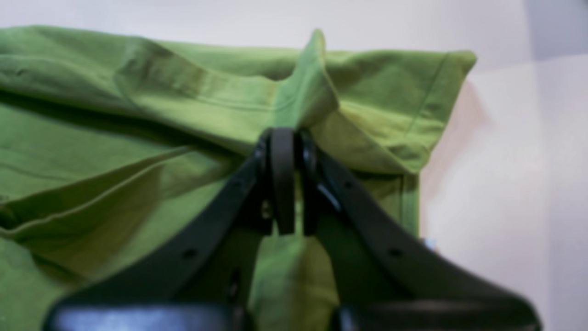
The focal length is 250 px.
From where this photo was taken, how far away is the point at x=436, y=165? Report lengths in inches. Roughly is fine.
Answer: 6 inches.
From where this photo was taken, how far away is the point at x=297, y=315? Report lengths in inches. Roughly is fine.
Answer: 5 inches.
From where this photo was taken, how far away is the point at x=348, y=204? Report lengths in inches. Roughly is fine.
Answer: 3 inches.
